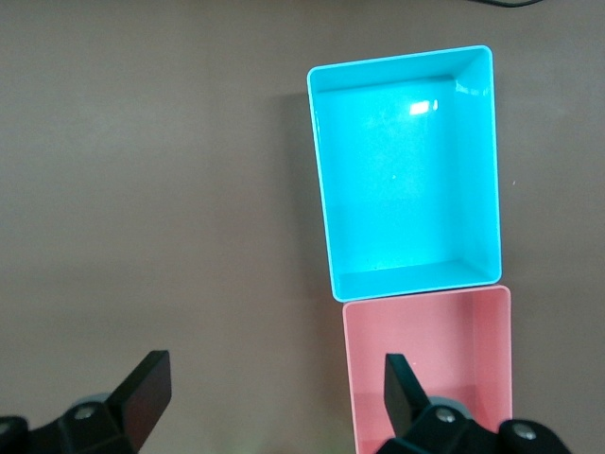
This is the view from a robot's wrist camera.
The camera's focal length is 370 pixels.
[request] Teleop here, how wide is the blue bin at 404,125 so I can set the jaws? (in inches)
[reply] 10.0 in
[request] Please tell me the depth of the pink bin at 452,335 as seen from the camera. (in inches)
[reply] 24.7 in
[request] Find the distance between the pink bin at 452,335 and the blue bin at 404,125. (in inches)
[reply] 14.3 in
